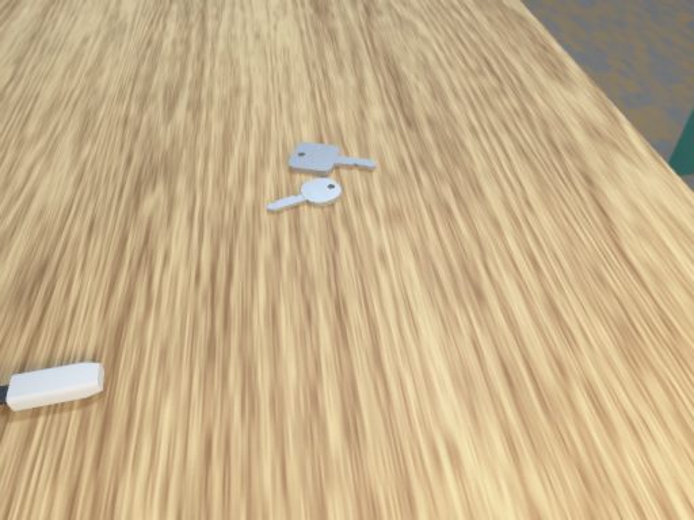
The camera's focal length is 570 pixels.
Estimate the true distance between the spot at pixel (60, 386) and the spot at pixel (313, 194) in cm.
15.3 cm
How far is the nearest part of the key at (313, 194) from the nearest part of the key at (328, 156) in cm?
0.6 cm
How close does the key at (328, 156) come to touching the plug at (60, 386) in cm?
15.1 cm
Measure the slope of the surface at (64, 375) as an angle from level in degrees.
0°
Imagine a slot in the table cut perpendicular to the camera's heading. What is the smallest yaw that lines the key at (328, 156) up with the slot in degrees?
13°
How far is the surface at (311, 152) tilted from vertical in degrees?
89°
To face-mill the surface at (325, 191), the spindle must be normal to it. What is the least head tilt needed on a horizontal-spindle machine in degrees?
87°
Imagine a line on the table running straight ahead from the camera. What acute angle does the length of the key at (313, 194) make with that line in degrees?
65°
